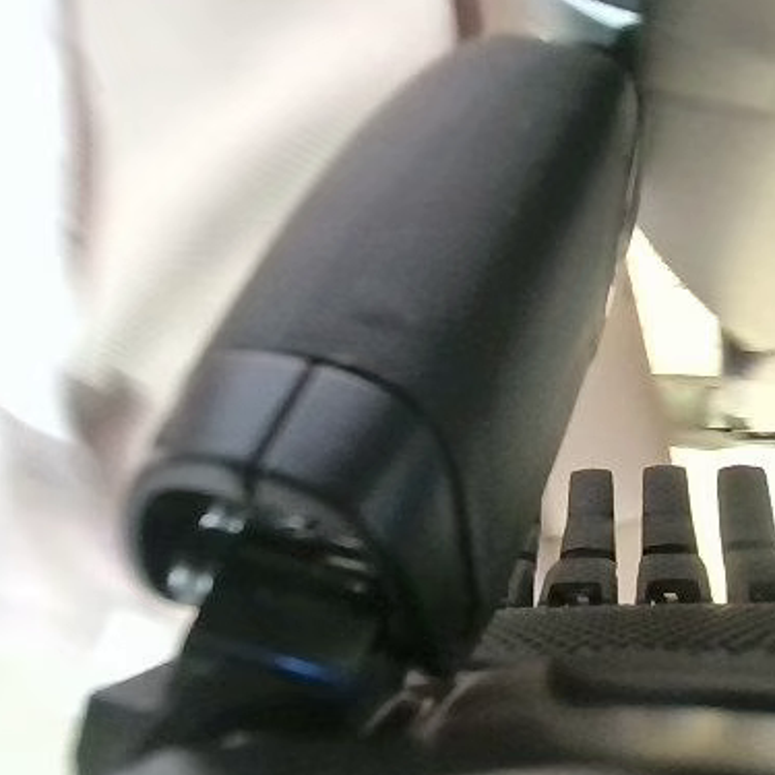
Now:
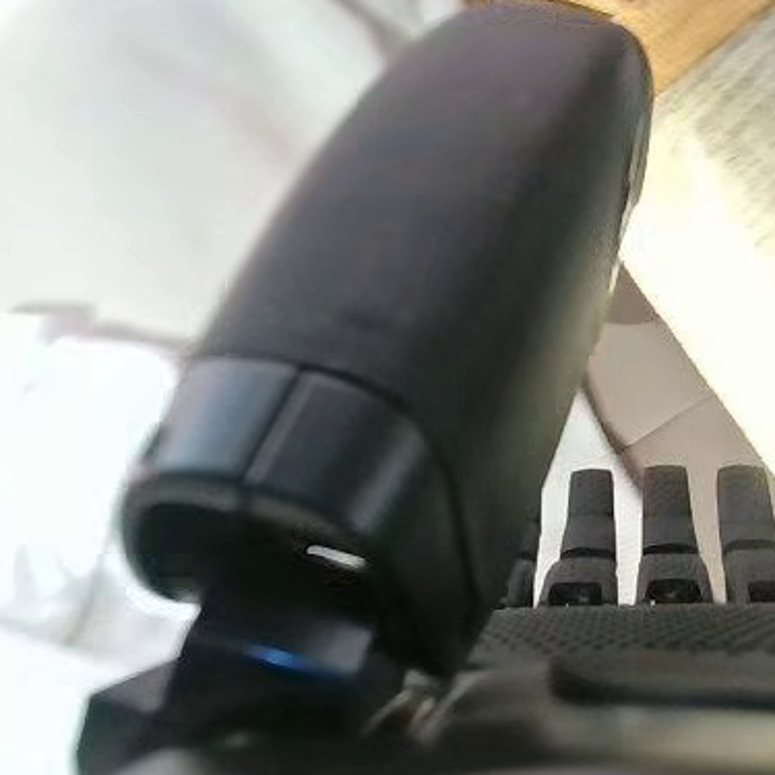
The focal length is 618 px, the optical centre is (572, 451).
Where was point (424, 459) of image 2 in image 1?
on the gripper
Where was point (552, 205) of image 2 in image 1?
on the gripper
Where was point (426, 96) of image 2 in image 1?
moved
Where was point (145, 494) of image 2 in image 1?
on the gripper
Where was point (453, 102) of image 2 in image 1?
moved
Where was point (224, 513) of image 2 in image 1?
on the gripper
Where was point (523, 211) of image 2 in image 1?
on the gripper
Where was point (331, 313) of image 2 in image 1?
on the gripper
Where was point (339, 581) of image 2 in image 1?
on the gripper
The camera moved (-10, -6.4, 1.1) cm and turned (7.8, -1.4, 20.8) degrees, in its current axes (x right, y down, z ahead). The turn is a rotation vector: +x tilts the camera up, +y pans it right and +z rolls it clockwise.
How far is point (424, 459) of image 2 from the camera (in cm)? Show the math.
Same point in image 1: it moves with the camera, so can't triangulate
Depth ~ 5.3 cm
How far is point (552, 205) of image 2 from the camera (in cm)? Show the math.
Same point in image 1: it moves with the camera, so can't triangulate
Depth ~ 6.9 cm
